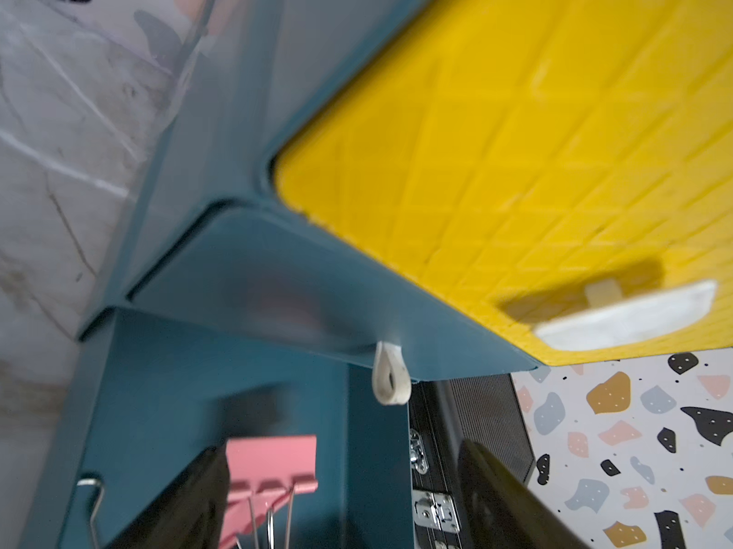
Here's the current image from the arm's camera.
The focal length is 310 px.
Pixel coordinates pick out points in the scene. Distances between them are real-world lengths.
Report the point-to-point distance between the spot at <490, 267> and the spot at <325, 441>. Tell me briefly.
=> Just about 20.0 cm.
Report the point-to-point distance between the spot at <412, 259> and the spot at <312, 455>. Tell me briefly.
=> Just about 14.9 cm.
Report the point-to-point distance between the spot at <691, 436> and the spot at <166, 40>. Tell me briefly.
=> Just about 64.5 cm.
